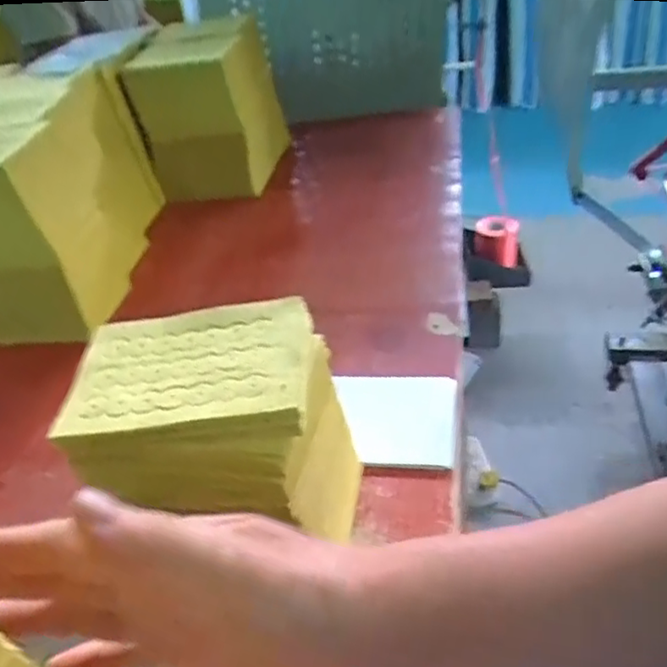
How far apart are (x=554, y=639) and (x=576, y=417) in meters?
1.55

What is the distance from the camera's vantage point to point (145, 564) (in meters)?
0.22

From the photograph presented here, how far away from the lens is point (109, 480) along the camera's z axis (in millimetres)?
432

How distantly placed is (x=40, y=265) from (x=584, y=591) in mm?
624

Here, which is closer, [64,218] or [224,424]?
[224,424]

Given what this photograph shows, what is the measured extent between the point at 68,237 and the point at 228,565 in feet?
1.91

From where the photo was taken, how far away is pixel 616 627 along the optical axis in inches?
11.27

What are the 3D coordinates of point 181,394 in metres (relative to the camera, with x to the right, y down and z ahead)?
(-0.100, 0.040, 0.424)

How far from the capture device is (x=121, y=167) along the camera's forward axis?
0.91 metres

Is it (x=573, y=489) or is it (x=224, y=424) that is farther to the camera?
(x=573, y=489)

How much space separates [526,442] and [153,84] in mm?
1321

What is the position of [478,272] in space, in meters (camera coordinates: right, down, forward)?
(0.414, -0.172, 1.838)

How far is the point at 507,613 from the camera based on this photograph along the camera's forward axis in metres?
0.27

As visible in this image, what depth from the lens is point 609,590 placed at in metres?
0.28

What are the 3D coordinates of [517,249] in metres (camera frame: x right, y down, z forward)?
(0.564, -0.258, 1.977)

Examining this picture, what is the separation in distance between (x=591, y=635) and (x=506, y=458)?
154.9 cm

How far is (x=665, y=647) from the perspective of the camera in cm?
29.3

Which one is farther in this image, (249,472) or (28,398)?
(28,398)

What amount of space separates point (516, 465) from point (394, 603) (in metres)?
1.64

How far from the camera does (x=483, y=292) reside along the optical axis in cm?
188.9

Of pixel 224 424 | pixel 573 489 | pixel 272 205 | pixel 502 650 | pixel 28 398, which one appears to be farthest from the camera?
pixel 573 489

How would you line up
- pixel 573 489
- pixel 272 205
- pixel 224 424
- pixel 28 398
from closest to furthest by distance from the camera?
1. pixel 224 424
2. pixel 28 398
3. pixel 272 205
4. pixel 573 489

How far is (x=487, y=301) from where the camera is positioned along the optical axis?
1907 millimetres
